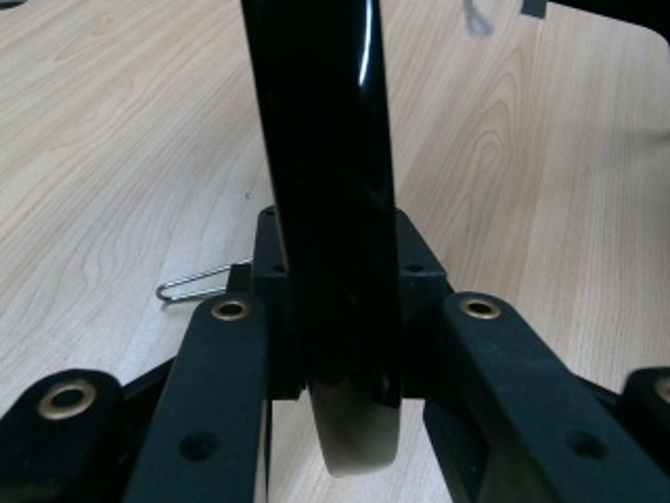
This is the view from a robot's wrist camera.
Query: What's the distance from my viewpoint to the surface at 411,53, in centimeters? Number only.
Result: 35.9
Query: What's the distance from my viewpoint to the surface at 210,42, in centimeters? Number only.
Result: 33.6
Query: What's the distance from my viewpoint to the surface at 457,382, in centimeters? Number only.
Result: 7.2
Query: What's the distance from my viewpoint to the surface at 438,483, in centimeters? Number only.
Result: 18.2
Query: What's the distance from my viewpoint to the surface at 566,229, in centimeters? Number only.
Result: 27.2
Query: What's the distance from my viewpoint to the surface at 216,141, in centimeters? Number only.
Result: 27.6
